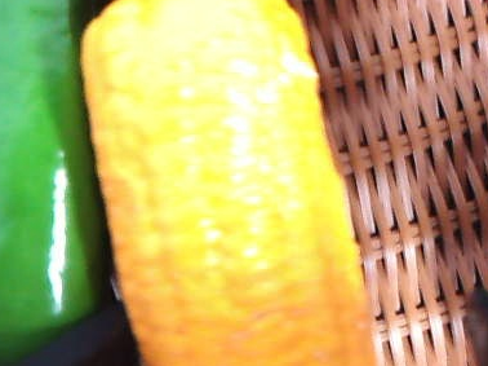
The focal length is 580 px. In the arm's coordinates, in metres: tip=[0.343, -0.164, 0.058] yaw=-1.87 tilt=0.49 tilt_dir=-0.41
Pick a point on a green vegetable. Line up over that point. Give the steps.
Green vegetable: at (16, 114)
Where the gripper would land: (312, 307)
Offset right in the picture ≈ -0.056 m
Offset up in the picture ≈ 0.038 m
Picture right, in the arm's axes = (cos(yaw), sin(yaw)) = (cos(-1.87), sin(-1.87)) = (-0.295, -0.956)
Picture up, in the arm's axes = (-sin(yaw), cos(yaw)) = (0.956, -0.295)
Move = offset right * picture right + offset up * picture up = -0.056 * (-0.295, -0.956) + 0.038 * (0.956, -0.295) = (0.053, 0.042) m
Goal = tip + move = (0.343, -0.164) + (0.053, 0.042) = (0.396, -0.122) m
Length of the move = sqrt(0.053^2 + 0.042^2) = 0.068 m
Lined up before the move (within 0.02 m)? 0.068 >= 0.02, so no
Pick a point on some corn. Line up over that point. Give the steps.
Corn: at (235, 245)
Where the gripper would land: (312, 307)
Offset right in the picture ≈ -0.015 m
Offset up in the picture ≈ 0.013 m
Picture right, in the arm's axes = (cos(yaw), sin(yaw)) = (cos(-1.87), sin(-1.87)) = (-0.295, -0.956)
Picture up, in the arm's axes = (-sin(yaw), cos(yaw)) = (0.956, -0.295)
Move = offset right * picture right + offset up * picture up = -0.015 * (-0.295, -0.956) + 0.013 * (0.956, -0.295) = (0.017, 0.011) m
Goal = tip + move = (0.343, -0.164) + (0.017, 0.011) = (0.360, -0.153) m
Length of the move = sqrt(0.017^2 + 0.011^2) = 0.02025 m
Lined up before the move (within 0.02 m)? 0.02025 >= 0.02, so no
